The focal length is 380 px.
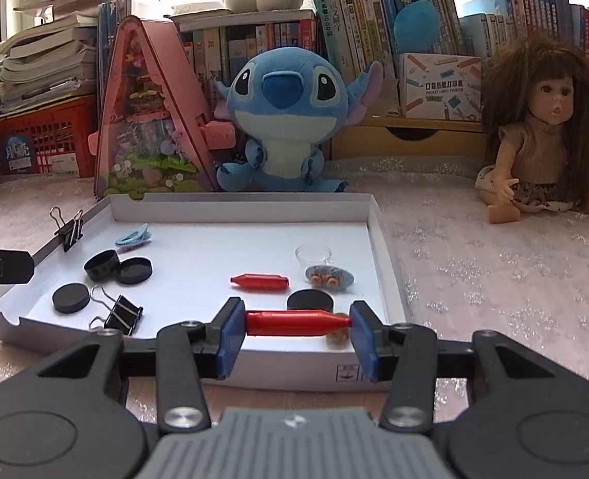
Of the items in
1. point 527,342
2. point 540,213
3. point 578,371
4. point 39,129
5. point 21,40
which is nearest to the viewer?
point 578,371

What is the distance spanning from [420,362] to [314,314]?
75 mm

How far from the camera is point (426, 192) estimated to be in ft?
1.590

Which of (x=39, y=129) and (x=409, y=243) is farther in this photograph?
(x=39, y=129)

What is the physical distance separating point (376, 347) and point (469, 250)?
293 millimetres

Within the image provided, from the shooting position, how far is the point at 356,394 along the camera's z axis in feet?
0.688

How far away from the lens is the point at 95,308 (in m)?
0.277

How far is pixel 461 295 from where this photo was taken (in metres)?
0.288

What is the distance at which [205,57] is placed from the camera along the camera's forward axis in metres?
0.537

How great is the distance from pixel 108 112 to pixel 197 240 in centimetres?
22.8

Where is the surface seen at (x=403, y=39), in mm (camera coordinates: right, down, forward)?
(161, -290, 490)

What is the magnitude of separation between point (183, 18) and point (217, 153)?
234 millimetres

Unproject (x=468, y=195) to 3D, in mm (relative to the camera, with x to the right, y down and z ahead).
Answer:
(233, -57, 474)

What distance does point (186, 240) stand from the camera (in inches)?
14.87

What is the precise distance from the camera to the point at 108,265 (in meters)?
0.311

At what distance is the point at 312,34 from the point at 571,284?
0.449 meters

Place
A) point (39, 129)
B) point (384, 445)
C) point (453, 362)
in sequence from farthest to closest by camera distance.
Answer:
point (39, 129)
point (453, 362)
point (384, 445)

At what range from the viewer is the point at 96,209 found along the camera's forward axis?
0.388 metres

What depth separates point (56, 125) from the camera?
54.4cm

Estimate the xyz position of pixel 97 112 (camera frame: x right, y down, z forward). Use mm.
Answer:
(-333, -209, 559)

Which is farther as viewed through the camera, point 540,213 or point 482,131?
point 482,131

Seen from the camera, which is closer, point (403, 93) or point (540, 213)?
point (540, 213)

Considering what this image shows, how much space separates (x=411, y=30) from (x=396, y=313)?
0.426 m
